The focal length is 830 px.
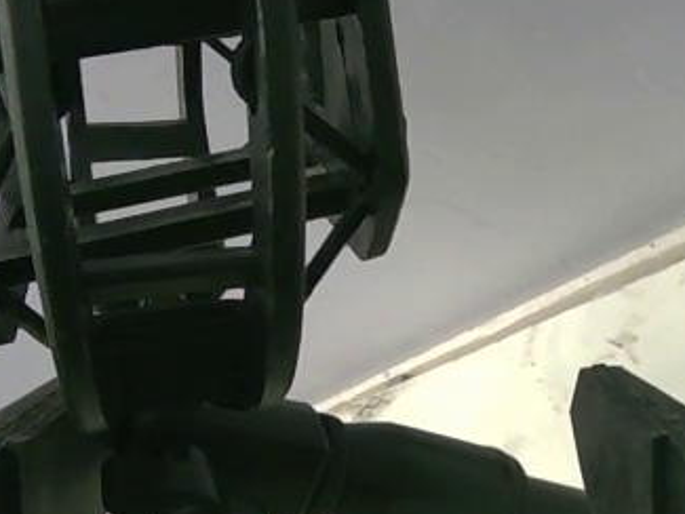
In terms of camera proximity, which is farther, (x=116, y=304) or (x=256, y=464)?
(x=256, y=464)

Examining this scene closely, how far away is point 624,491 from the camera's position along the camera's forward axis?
0.12m

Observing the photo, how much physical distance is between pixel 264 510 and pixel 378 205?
0.211 ft

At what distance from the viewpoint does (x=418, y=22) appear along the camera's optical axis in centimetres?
22.7

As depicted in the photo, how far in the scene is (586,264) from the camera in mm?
335

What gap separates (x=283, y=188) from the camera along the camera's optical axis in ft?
0.29

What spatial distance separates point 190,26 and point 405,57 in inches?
6.20

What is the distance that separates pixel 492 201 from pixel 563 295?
0.225 ft

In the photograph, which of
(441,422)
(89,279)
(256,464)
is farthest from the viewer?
(441,422)

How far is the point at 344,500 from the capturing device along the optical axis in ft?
0.50

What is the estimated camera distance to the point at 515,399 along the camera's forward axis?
0.35 metres

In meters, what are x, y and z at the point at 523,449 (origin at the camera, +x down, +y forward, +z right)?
(0.080, 0.339, 0.075)

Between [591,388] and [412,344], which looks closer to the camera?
[591,388]

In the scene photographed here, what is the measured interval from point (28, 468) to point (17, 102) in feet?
0.17

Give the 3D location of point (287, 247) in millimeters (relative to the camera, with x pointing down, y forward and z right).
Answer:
(-1, 91, -6)

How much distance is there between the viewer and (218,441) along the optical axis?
5.38 inches

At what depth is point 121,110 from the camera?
0.866 feet

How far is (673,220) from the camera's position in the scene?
0.30m

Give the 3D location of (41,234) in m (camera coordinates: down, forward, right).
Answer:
(-0.002, 0.084, -0.030)

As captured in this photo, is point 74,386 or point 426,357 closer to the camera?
point 74,386

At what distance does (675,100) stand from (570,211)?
0.07 m

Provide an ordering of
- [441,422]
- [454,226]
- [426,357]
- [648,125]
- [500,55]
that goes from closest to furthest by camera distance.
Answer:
[500,55] < [648,125] < [454,226] < [441,422] < [426,357]

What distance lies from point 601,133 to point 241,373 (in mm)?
191
